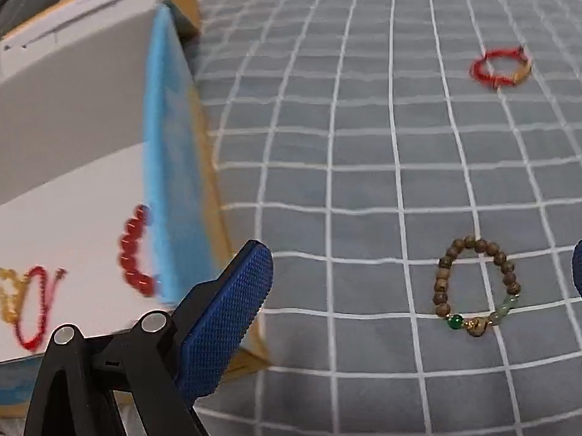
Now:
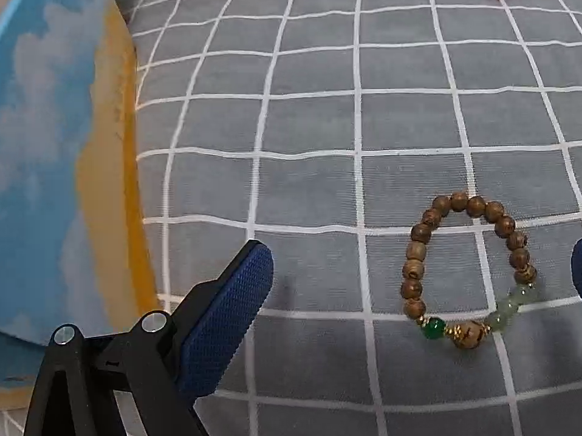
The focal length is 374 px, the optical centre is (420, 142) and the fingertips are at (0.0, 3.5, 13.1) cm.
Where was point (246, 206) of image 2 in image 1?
[324, 245]
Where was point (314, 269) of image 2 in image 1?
[375, 287]
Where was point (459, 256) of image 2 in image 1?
[470, 278]
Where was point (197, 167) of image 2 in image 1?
[282, 217]
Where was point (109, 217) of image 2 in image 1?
[208, 253]
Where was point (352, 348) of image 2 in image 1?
[402, 336]
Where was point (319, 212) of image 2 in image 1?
[377, 250]
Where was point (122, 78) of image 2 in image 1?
[204, 143]
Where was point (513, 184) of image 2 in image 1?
[505, 231]
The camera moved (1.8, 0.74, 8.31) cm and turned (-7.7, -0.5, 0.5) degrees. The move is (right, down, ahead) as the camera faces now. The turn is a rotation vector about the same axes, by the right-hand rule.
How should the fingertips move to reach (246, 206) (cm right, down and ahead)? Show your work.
Match in image 1: (324, 245)
Lens distortion: too large to triangulate
Depth by eye ≈ 15.2 cm
Right of the camera ≈ -7.7 cm
Down from the camera ≈ 2.8 cm
From the fingertips = (right, down, depth) − fingertips = (-7.7, 2.8, 15.2) − (0.0, 3.5, 13.1) = (-7.7, -0.7, 2.1) cm
Between the fingers? no
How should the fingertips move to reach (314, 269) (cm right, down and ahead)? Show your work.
Match in image 1: (375, 287)
Lens distortion: noticeable, but triangulation still works here
Without the rotation = (375, 287) rotated by (7.7, 0.5, -0.5) degrees = (381, 232)
Shift in x = 381 − 314 = 67 px
Pixels from centre = 381 − 420 = -39 px
Depth = (focal length × move right − pixels from centre × move ahead) / shift = (374 × 1.8 − (-39) × 8.31) / 67 = (673.2 − (-324.09)) / 67 = 997.29 / 67 = 14.9 cm
Right of the camera ≈ -4.5 cm
Down from the camera ≈ 5.4 cm
From the fingertips = (right, down, depth) − fingertips = (-4.5, 5.4, 14.9) − (0.0, 3.5, 13.1) = (-4.5, 1.9, 1.8) cm
Between the fingers? no
